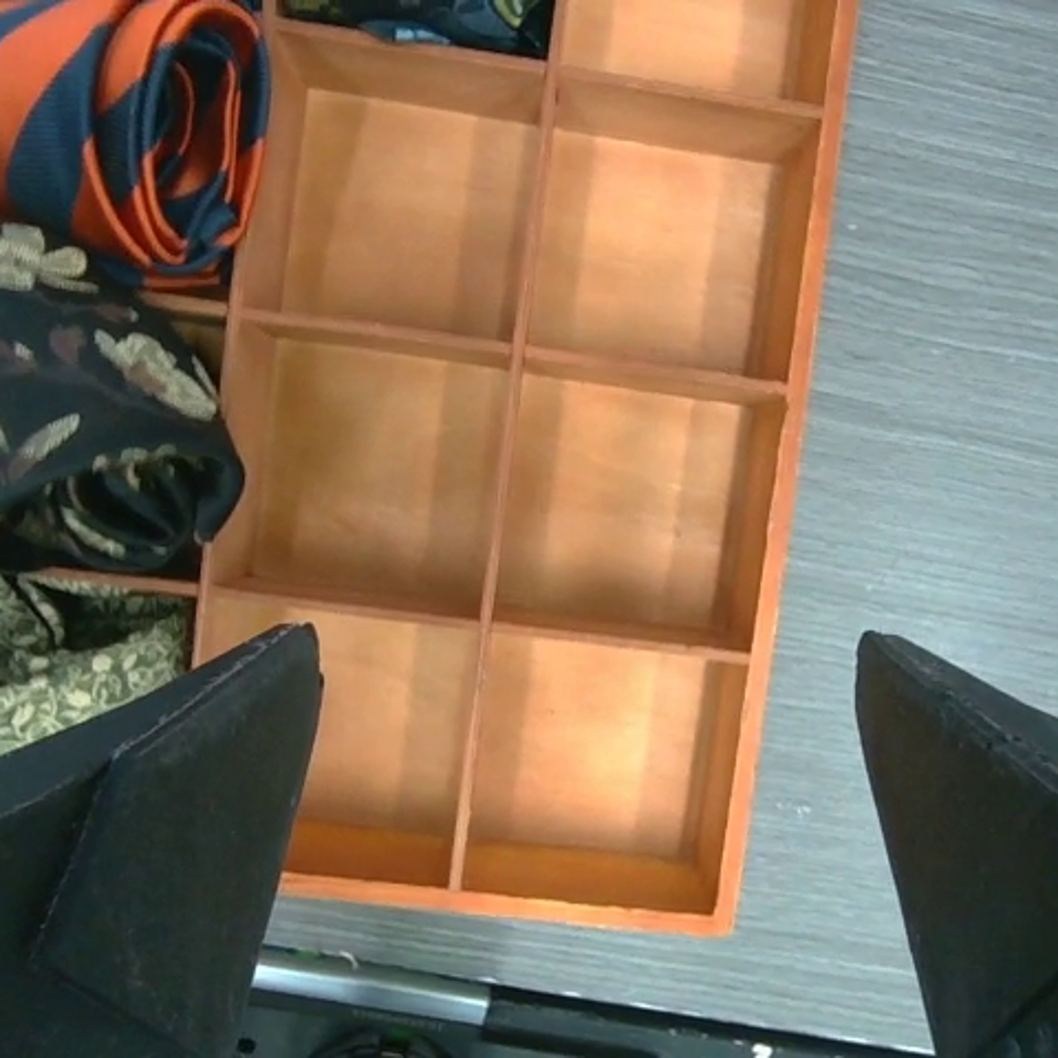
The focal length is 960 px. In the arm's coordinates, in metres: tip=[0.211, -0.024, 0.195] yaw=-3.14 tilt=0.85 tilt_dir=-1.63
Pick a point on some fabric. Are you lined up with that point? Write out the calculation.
Fabric: pixel (91, 100)
Going straight down, the gripper lands at: (558, 571)
Error right in the image ≈ -0.117 m
Error up in the image ≈ 0.122 m
Image right, in the arm's axes = (cos(yaw), sin(yaw)) = (cos(-3.14), sin(-3.14)) = (-1.000, -0.002)
Image up, in the arm's axes = (-sin(yaw), cos(yaw)) = (0.002, -1.000)
Move = error right * image right + error up * image up = -0.117 * (-1.000, -0.002) + 0.122 * (0.002, -1.000) = (0.117, -0.122) m
Goal = tip + move = (0.211, -0.024) + (0.117, -0.122) = (0.328, -0.146) m
Distance to move = sqrt(0.117^2 + (-0.122)^2) = 0.169 m
Lined up (within 0.02 m)? 0.169 >= 0.02, so no
